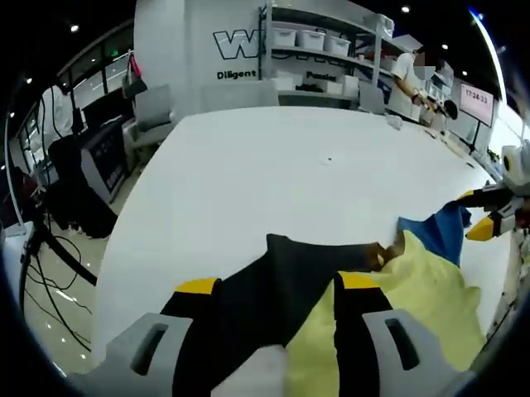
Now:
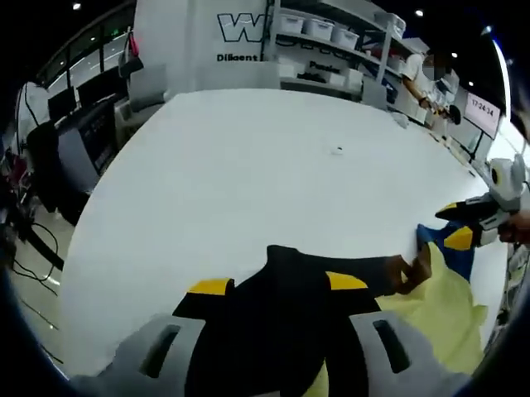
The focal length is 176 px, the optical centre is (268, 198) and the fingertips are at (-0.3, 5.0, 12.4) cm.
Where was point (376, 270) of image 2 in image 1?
[356, 253]
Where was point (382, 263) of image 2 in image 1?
[362, 249]
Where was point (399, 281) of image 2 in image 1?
[376, 262]
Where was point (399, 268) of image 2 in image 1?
[376, 252]
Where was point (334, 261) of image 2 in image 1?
[320, 248]
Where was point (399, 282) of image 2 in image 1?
[376, 263]
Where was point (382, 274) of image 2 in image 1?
[362, 257]
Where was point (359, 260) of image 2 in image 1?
[343, 247]
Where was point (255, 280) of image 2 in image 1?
[254, 267]
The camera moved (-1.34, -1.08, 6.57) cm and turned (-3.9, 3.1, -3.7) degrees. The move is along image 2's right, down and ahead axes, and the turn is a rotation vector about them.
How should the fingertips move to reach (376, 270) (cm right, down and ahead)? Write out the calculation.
In image 1: (356, 253)
Lens distortion: too large to triangulate
Estimated depth ≈ 14.7 cm
Right of the camera ≈ 11.2 cm
Down from the camera ≈ 7.5 cm
From the fingertips = (right, down, depth) − fingertips = (11.2, 7.5, 14.7) − (-0.3, 5.0, 12.4) = (11.5, 2.5, 2.3) cm
If I closed now, would that point be between the fingertips? no
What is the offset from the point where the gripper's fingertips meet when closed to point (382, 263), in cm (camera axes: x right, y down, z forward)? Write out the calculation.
In image 1: (362, 249)
Lens distortion: too large to triangulate
Estimated depth ≈ 15.5 cm
Right of the camera ≈ 12.5 cm
Down from the camera ≈ 7.1 cm
From the fingertips = (right, down, depth) − fingertips = (12.5, 7.1, 15.5) − (-0.3, 5.0, 12.4) = (12.8, 2.1, 3.1) cm
If I closed now, would that point be between the fingertips? no
